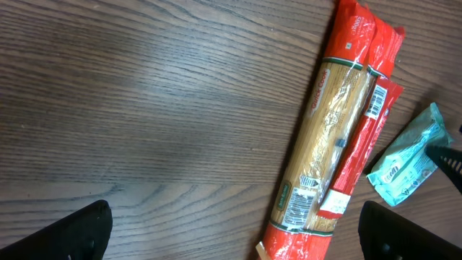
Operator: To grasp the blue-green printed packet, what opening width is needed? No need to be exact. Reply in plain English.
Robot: The blue-green printed packet is approximately 7 cm in width.
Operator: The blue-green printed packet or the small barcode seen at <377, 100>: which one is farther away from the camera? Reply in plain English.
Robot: When the blue-green printed packet and the small barcode seen at <377, 100> are compared by camera distance, the farther is the blue-green printed packet.
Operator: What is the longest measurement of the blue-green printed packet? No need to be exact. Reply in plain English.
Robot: The length of the blue-green printed packet is about 12 cm.
